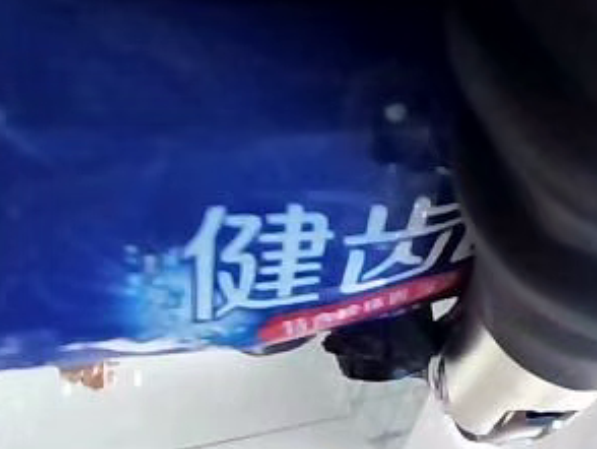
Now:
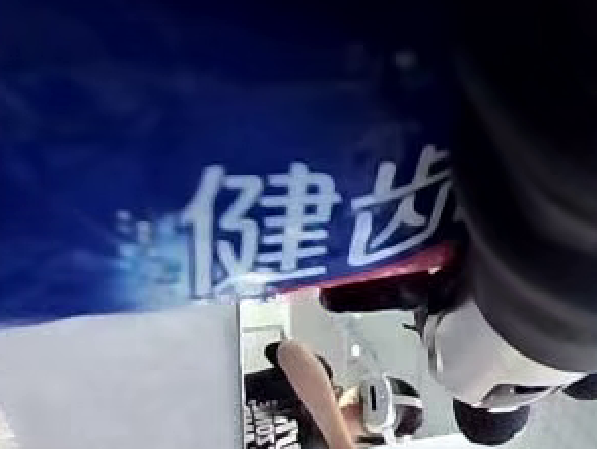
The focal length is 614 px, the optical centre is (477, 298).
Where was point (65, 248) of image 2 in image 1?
on the gripper
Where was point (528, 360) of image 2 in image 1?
on the gripper
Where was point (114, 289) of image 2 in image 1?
on the gripper
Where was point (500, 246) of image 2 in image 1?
on the gripper
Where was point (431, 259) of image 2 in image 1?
on the gripper
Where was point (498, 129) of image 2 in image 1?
on the gripper
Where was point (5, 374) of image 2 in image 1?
out of view
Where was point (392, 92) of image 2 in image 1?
on the gripper
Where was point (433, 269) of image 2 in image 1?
on the gripper
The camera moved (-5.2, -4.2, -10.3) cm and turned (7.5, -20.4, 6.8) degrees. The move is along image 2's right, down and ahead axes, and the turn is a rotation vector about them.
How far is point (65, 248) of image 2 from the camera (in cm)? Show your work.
In image 1: it moves with the camera, so can't triangulate
Estimated depth ≈ 6.3 cm
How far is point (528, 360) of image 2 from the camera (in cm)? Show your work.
In image 1: it moves with the camera, so can't triangulate
Estimated depth ≈ 9.3 cm
